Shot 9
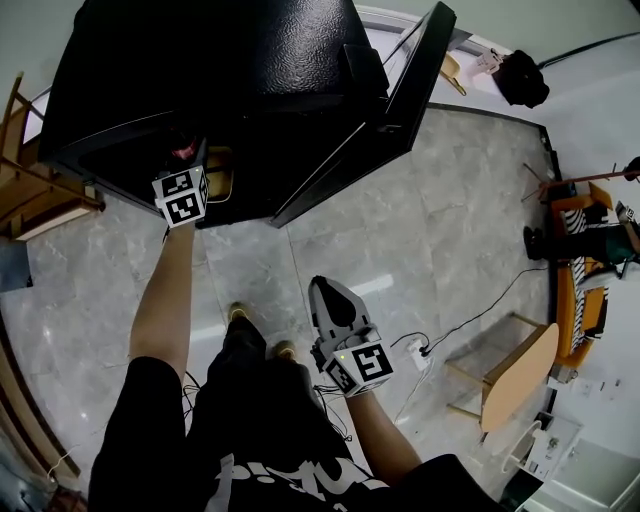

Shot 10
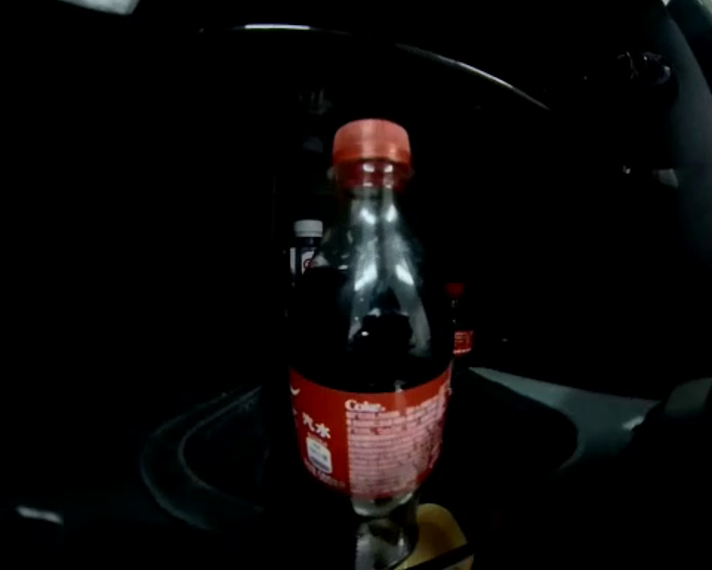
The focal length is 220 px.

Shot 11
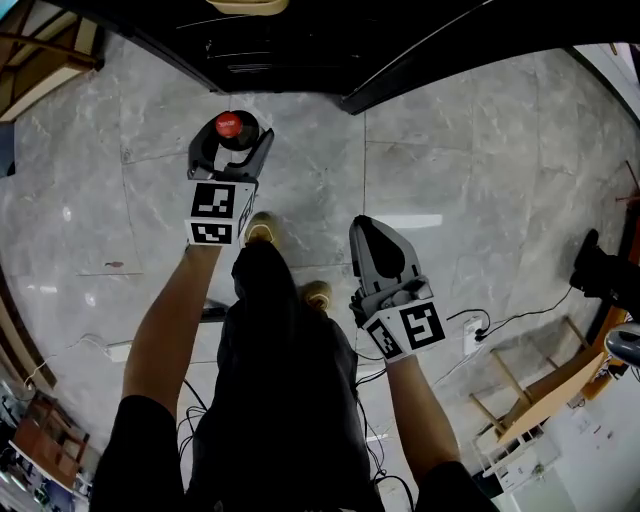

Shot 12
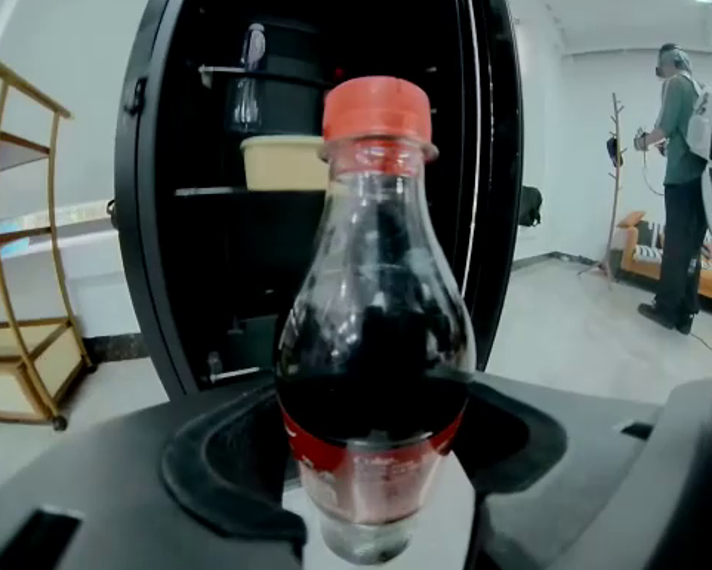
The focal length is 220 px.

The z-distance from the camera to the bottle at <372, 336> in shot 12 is 7.4 cm.
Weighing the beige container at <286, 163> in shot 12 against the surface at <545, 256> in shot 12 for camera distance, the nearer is the beige container at <286, 163> in shot 12.
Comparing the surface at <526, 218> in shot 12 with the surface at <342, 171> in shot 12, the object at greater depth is the surface at <526, 218> in shot 12.
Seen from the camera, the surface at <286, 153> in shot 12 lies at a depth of 17.8 cm.
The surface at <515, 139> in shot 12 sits 19.4 cm from the camera.
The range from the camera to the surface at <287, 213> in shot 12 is 44.0 cm.
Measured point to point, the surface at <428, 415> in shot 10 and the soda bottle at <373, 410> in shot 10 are 2.0 cm apart.
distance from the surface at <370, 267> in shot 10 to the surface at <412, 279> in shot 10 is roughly 1.2 cm
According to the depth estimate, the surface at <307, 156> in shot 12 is 18.4 cm from the camera.
